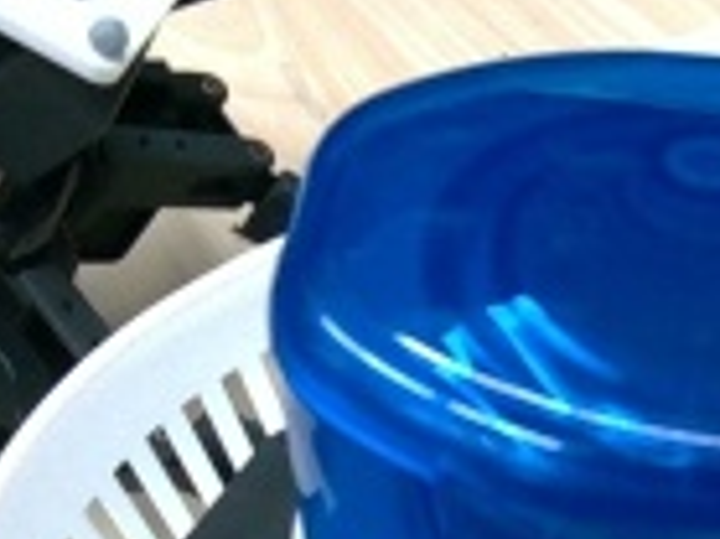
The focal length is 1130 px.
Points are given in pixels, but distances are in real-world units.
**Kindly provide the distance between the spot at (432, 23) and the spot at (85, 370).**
29.0 cm

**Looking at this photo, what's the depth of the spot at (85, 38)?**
21.4 cm

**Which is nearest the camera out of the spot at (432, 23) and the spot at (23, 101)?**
The spot at (23, 101)

